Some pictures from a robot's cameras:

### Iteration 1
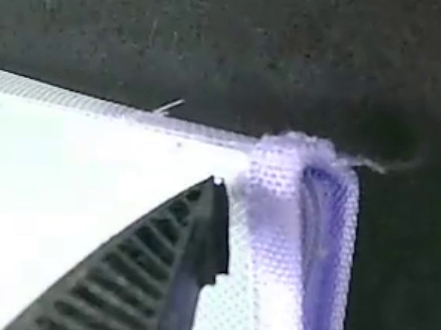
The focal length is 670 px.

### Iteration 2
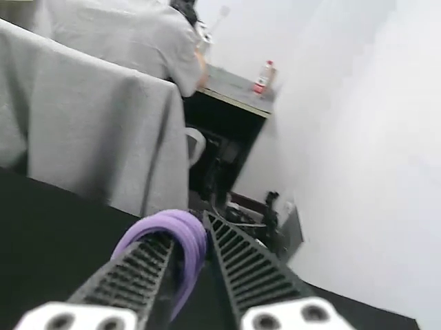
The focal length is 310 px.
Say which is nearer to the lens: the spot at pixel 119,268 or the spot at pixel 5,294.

The spot at pixel 119,268

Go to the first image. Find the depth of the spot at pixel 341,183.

About 148 millimeters

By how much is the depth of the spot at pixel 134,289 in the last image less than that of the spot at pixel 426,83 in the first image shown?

60 millimeters

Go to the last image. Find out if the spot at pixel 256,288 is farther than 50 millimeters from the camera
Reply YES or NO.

YES

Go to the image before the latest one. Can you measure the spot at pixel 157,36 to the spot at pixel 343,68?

About 57 millimeters

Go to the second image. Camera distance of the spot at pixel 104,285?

About 86 millimeters

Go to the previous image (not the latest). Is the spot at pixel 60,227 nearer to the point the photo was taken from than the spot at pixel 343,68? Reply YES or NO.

NO

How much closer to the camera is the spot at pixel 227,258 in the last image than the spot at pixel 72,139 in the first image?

87 millimeters

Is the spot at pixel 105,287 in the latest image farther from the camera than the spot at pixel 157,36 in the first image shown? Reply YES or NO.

NO

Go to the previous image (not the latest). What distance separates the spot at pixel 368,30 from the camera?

About 154 millimeters

